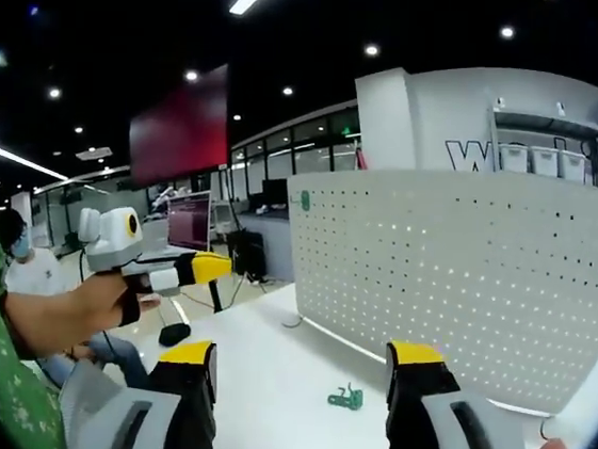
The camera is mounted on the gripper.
Prompt: If you measured from the camera, how much farther would point <171, 213> be than point <257, 361>?
Response: 503mm

Prompt: Depth of point <330, 358> from the viewer?
Response: 409mm

Prompt: depth of point <237, 159> relative to point <470, 260>, how much more
Response: 5270mm

Prompt: Tell me the distance from the viewpoint to point <329, 166>.
Response: 4069mm

Prompt: Please tell me the depth of point <453, 286> as seen from the camera.
Response: 264mm

